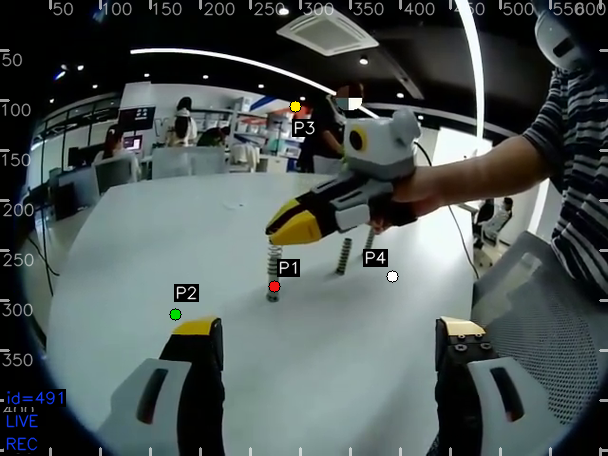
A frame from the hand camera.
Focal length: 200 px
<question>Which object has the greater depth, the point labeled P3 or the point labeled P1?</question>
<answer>The point labeled P3.</answer>
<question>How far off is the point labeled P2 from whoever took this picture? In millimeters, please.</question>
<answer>165 mm.</answer>
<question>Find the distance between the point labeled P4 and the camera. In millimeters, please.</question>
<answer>328 mm.</answer>
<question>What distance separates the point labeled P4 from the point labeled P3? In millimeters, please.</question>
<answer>5469 mm.</answer>
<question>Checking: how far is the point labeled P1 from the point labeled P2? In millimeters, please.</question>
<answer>125 mm.</answer>
